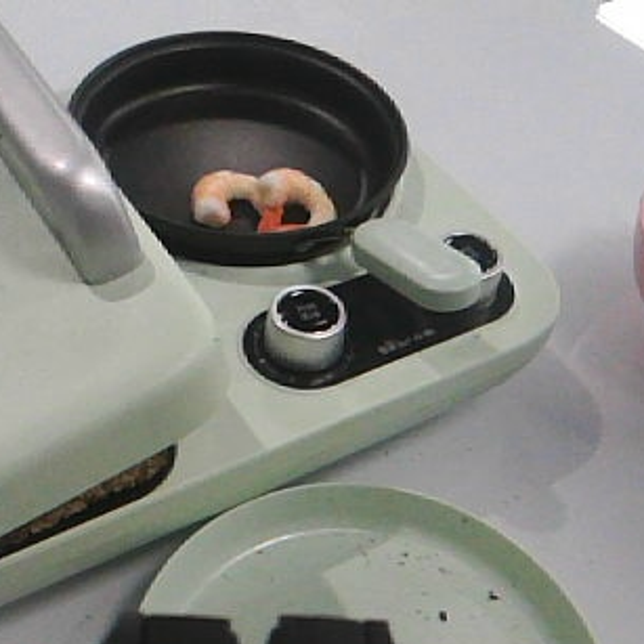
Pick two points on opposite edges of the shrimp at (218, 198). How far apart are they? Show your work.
Real size ≈ 3.4 cm
Endpoints: (191, 201), (258, 196)
Apparent size = √((258 − 191)² + (201 − 196)²) = 67 px
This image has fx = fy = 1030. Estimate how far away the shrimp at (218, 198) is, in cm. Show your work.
Depth = focal length × real size / apparent size = 1030 × 3.4 / 67 = 52.3 cm
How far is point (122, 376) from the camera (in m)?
0.341
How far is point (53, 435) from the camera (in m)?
0.334
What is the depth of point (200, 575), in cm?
42.1
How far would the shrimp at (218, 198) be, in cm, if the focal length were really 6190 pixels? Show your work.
Depth = focal length × real size / apparent size = 6190 × 3.4 / 67 = 314.1 cm
